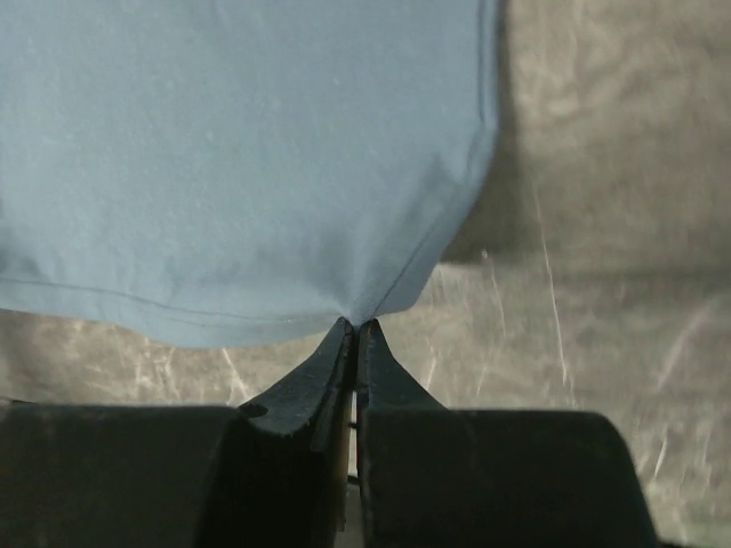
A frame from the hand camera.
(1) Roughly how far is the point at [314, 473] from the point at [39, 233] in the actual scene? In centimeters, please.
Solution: 38.9 centimeters
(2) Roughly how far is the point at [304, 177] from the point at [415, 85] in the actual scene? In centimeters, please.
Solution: 7.1 centimeters
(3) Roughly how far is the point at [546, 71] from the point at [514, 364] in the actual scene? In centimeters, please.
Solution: 12.2 centimeters
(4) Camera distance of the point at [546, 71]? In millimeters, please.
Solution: 160 millimeters
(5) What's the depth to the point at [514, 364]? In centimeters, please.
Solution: 20.4 centimeters
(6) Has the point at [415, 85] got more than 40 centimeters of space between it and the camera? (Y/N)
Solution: N
